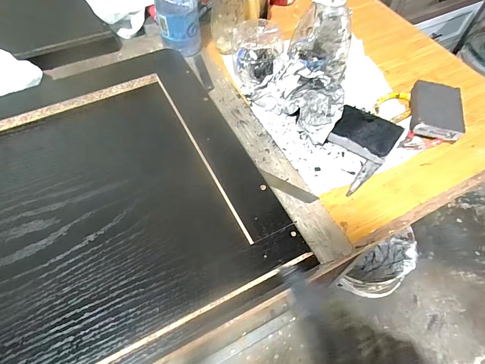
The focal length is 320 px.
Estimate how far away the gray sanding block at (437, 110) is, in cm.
50.3
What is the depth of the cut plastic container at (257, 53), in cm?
53.5
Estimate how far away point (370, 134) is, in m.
0.460
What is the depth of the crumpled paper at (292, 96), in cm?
50.4
